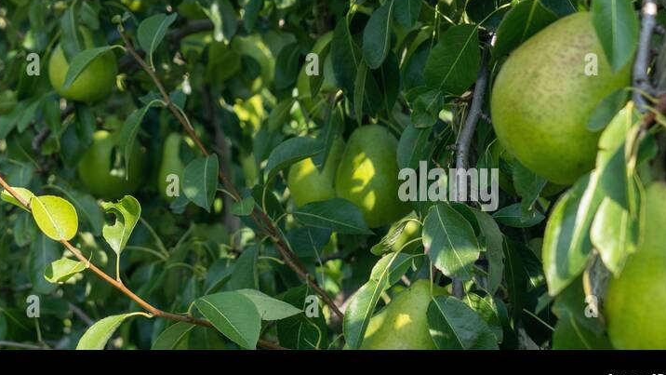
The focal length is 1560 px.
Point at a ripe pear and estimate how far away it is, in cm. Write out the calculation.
Pixel: (555, 98)
Edges: (537, 173), (576, 13)
Span in pixels = √((576 - 537)² + (173 - 13)²) = 165 px
Actual span ≈ 8.9 cm
Depth = focal length · actual span / span in pixels = 1560 · 8.9 / 165 = 84.1 cm
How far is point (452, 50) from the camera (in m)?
1.020
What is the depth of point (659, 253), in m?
0.768
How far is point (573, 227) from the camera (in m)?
0.767
